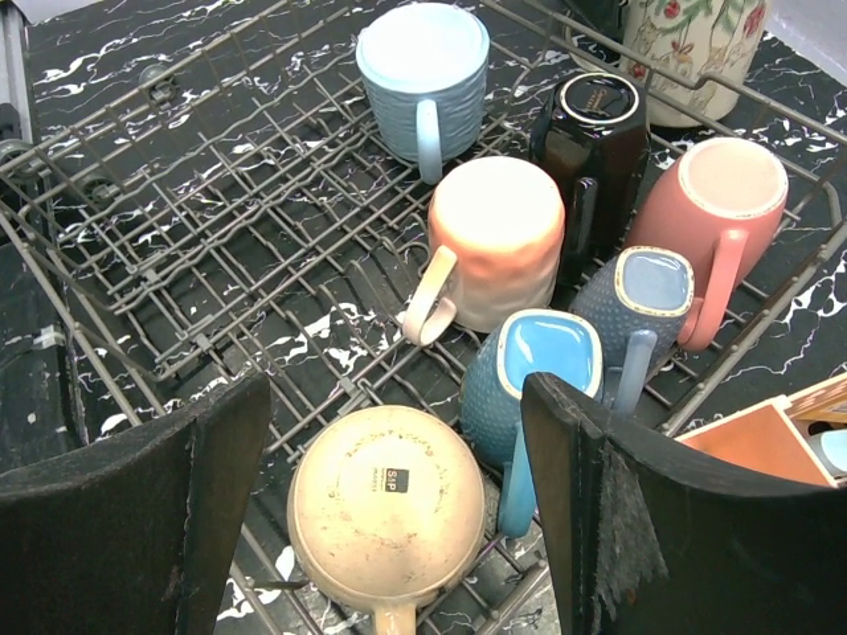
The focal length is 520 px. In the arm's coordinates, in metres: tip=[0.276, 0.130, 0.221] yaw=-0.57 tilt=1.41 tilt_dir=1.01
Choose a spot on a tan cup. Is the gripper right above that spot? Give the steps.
Tan cup: at (387, 496)
Where the gripper would land: (422, 472)
Offset right in the image ≈ -0.015 m
Offset up in the image ≈ -0.011 m
Image right, in the arm's axes = (cos(yaw), sin(yaw)) = (cos(-0.57), sin(-0.57)) = (0.842, -0.540)
Image up, in the arm's axes = (-sin(yaw), cos(yaw)) = (0.540, 0.842)
Move = offset right × image right + offset up × image up = -0.015 × (0.842, -0.540) + (-0.011) × (0.540, 0.842) = (-0.019, -0.001) m
Goal = tip + move = (0.276, 0.130) + (-0.019, -0.001) = (0.257, 0.129) m
Length of the move = √((-0.019)² + (-0.001)²) = 0.019 m
Lined up (within 0.02 m)? 0.019 < 0.02, so yes
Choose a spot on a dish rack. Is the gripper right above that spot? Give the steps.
Dish rack: at (225, 224)
Where the gripper would land: (422, 472)
Offset right in the image ≈ -0.177 m
Offset up in the image ≈ 0.245 m
Image right, in the arm's axes = (cos(yaw), sin(yaw)) = (cos(-0.57), sin(-0.57)) = (0.842, -0.540)
Image up, in the arm's axes = (-sin(yaw), cos(yaw)) = (0.540, 0.842)
Move = offset right × image right + offset up × image up = -0.177 × (0.842, -0.540) + 0.245 × (0.540, 0.842) = (-0.017, 0.302) m
Goal = tip + move = (0.276, 0.130) + (-0.017, 0.302) = (0.259, 0.432) m
Length of the move = √((-0.017)² + 0.302²) = 0.302 m
Lined up (within 0.02 m)? 0.302 ≥ 0.02, so no
